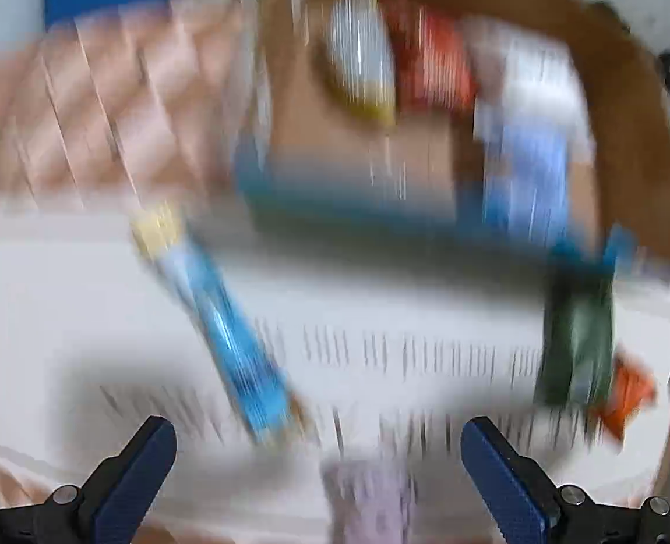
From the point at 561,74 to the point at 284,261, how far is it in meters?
0.285

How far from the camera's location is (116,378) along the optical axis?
22.8 centimetres

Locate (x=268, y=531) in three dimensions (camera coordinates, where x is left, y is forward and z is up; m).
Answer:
(0.051, 0.227, -0.206)

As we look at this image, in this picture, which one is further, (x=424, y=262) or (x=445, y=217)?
(x=424, y=262)

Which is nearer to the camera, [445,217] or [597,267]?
[445,217]

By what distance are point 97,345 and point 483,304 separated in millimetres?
306

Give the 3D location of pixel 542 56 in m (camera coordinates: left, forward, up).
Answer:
(-0.178, 0.228, 0.192)

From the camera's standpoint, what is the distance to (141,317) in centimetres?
23.6

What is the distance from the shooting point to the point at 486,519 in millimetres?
248

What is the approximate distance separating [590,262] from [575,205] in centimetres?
12.7

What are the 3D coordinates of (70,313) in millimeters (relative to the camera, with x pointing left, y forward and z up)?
(211, 228, -27)

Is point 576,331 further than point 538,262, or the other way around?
point 538,262

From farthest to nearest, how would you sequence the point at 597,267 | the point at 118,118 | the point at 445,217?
1. the point at 118,118
2. the point at 597,267
3. the point at 445,217

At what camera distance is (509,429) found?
0.259 m

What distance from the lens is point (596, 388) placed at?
0.707ft

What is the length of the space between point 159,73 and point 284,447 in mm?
333

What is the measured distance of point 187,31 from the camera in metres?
0.264

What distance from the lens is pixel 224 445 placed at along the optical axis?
0.762 feet

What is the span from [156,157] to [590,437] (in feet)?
1.577

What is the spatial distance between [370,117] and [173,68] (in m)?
0.181

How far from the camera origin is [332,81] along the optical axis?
0.264 m

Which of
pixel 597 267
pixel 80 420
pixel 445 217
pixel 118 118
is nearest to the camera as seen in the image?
pixel 445 217

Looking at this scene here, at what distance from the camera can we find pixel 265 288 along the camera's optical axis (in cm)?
24.9
